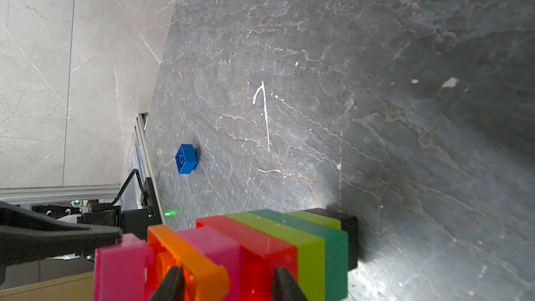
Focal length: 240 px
* **alignment offset from the tool axis to the translucent pink brick seen at [120, 282] (inches):** 2 left and 1 down
* **camera-to-translucent pink brick seen at [120, 282] distance (inches):** 5
